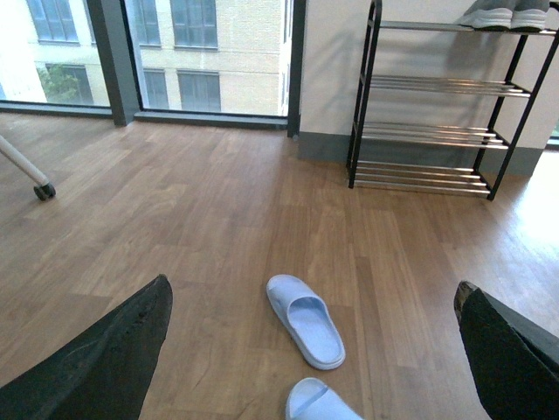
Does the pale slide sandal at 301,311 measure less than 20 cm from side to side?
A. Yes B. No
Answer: A. Yes
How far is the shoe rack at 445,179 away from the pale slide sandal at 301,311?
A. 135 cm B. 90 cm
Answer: B. 90 cm
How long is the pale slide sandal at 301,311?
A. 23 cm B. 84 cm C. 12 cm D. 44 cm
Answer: A. 23 cm
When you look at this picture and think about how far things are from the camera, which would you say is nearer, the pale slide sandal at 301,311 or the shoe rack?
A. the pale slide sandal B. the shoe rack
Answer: A. the pale slide sandal
